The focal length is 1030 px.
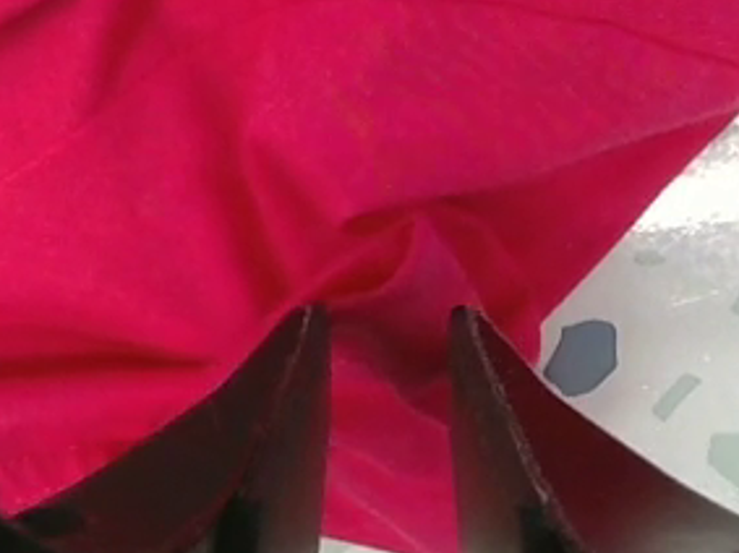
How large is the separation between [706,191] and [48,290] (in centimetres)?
11.6

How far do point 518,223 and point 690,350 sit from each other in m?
0.040

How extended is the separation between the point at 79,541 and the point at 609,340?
0.132 metres

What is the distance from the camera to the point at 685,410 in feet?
0.615

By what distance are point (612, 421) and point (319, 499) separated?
0.075m

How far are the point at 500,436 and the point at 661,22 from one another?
0.282ft

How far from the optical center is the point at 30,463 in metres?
0.192

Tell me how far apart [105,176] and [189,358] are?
3.6 cm

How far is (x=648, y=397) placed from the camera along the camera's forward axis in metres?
0.188

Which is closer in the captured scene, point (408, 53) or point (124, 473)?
point (124, 473)

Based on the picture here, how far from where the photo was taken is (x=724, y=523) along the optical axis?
7.7 cm

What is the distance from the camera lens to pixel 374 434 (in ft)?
0.611

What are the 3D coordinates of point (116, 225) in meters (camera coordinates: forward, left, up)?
(0.179, 0.044, 0.009)

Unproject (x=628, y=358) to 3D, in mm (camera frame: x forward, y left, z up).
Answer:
(186, -47, -15)

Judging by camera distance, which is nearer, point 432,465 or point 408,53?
point 408,53

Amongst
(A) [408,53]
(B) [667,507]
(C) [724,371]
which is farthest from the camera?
(C) [724,371]

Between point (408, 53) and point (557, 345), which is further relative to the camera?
point (557, 345)

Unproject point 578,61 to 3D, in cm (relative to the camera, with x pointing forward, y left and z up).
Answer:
(15.8, -3.3, 3.4)

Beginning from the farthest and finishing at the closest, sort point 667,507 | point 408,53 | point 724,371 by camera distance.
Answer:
point 724,371 > point 408,53 > point 667,507

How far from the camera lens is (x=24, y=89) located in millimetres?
175

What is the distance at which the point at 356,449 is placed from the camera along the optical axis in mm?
188

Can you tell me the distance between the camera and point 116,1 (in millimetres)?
168

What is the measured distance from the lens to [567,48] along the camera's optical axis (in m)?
0.157
